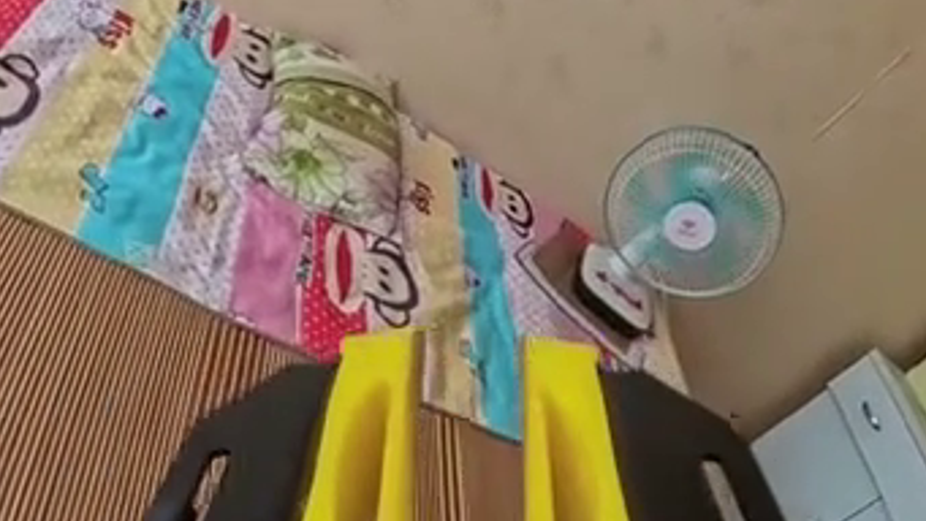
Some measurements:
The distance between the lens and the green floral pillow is 1.45 m.
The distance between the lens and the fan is 1.66 m.
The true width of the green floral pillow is 0.28 m.
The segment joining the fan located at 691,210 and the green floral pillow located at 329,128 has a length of 0.81 m.
